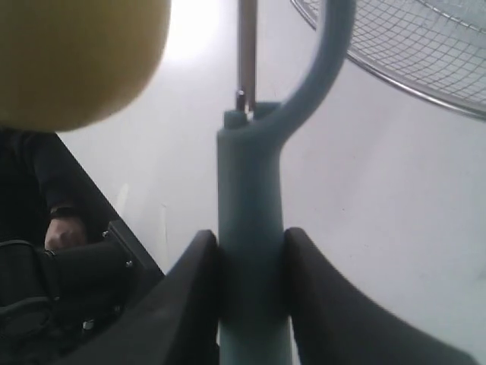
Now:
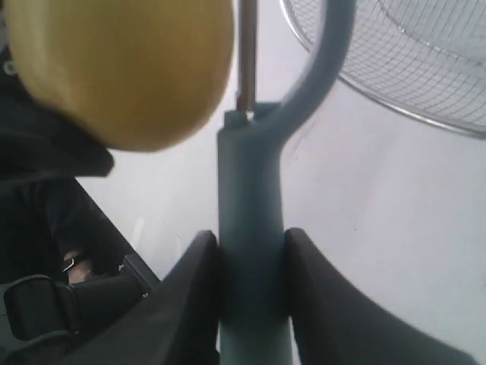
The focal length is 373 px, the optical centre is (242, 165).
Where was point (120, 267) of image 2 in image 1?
[104, 233]
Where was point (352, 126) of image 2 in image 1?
[347, 99]
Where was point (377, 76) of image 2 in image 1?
[377, 44]
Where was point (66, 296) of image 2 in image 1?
[46, 263]
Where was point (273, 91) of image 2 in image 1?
[265, 56]
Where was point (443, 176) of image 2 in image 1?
[440, 159]
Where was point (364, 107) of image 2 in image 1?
[361, 78]
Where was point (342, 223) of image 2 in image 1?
[329, 203]
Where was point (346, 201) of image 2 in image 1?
[335, 180]
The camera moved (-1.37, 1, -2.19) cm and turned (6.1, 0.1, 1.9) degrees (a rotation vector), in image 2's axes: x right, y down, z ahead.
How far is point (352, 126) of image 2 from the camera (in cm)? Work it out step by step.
Same point in image 1: (347, 99)
Lens distortion: small
Corrected for the turn = (347, 99) rotated by (-6.1, -0.1, -1.9) degrees = (343, 136)
Disparity in y = 136 − 126 = 10 px
Pixels from centre = 136 − 165 = -29 px
Depth = (focal length × move down − pixels from centre × move ahead) / disparity = (373 × 1 − (-29) × (-2.19)) / 10 = (373 − 63.51) / 10 = 309.49 / 10 = 30.9 cm
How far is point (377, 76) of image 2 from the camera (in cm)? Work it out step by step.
Same point in image 1: (377, 44)
Lens distortion: small
Corrected for the turn = (377, 44) rotated by (-6.1, -0.1, -1.9) degrees = (369, 82)
Disparity in x = 369 − 377 = -8 px, too small to triangulate
Estimated depth ≈ 29.9 cm
